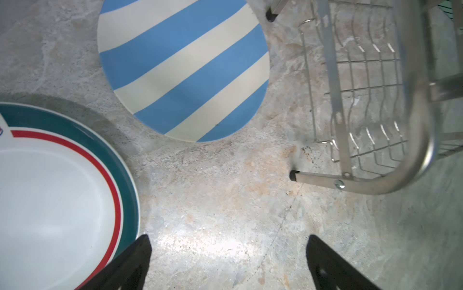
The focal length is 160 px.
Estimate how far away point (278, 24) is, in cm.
24.8
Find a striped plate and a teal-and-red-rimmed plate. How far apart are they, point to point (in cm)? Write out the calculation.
Striped plate: at (185, 62), depth ≈ 20.1 cm
Teal-and-red-rimmed plate: at (70, 208), depth ≈ 16.6 cm
Difference across the image ≈ 19.1 cm
Depth difference = 20.1 - 16.6 = 3.5 cm
Straight-line distance = sqrt(difference across the image^2 + depth difference^2) = sqrt(19.1^2 + 3.5^2) = 19.4 cm
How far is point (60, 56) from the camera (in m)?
0.165
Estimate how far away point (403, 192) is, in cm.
33.5
